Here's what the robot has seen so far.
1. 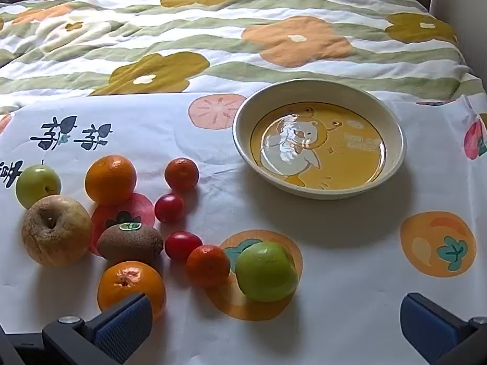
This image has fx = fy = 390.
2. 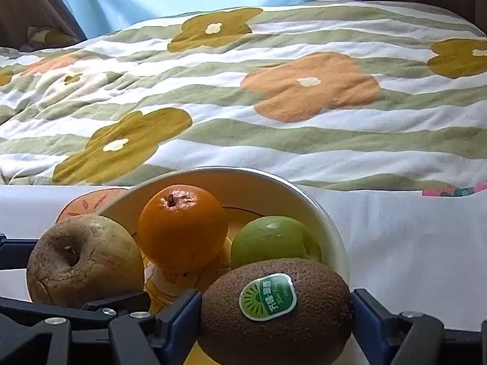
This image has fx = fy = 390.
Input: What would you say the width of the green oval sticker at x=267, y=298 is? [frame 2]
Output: 1.9 cm
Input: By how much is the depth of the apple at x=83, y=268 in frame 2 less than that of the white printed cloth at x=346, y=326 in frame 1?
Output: 16.2 cm
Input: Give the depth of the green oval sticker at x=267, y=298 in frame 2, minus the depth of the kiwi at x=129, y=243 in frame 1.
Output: -21.3 cm
